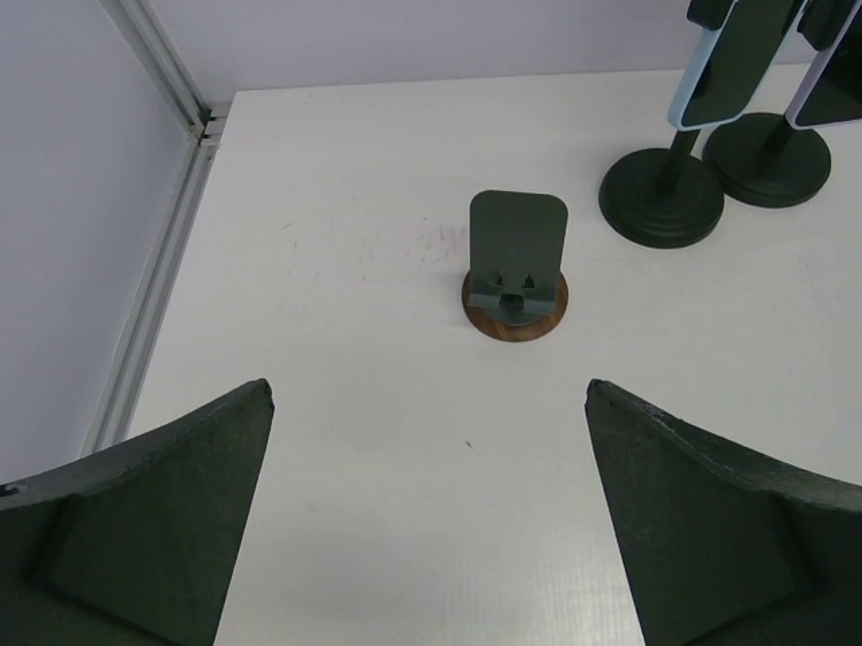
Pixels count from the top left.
Prompt: Which image half, right or left, should the arm drop a lid in so it shares a side with the phone stand at (660, 194)?
Response: right

Prompt: Would you need to subtract from the phone stand at (660, 194)'s x-coordinate to reach the centre's x?
Response: yes

